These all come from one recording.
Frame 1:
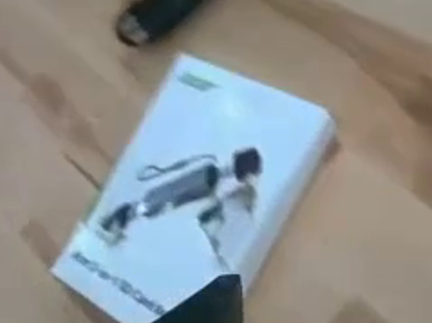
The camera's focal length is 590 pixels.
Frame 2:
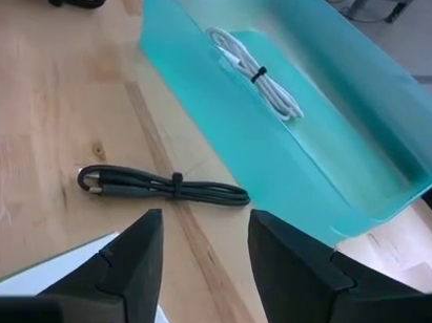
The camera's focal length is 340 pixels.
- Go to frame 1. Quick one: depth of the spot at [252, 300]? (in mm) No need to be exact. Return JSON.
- {"estimate_mm": 241}
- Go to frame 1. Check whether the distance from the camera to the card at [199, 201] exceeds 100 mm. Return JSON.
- {"estimate": true}
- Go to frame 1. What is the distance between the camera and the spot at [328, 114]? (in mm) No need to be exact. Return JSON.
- {"estimate_mm": 241}
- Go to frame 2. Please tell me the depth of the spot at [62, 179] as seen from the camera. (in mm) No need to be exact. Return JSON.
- {"estimate_mm": 201}
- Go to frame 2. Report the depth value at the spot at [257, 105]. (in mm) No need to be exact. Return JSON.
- {"estimate_mm": 226}
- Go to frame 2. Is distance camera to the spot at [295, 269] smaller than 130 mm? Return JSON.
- {"estimate": true}
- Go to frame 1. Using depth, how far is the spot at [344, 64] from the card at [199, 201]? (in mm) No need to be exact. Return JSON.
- {"estimate_mm": 87}
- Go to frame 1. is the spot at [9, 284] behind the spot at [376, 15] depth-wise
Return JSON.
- {"estimate": true}
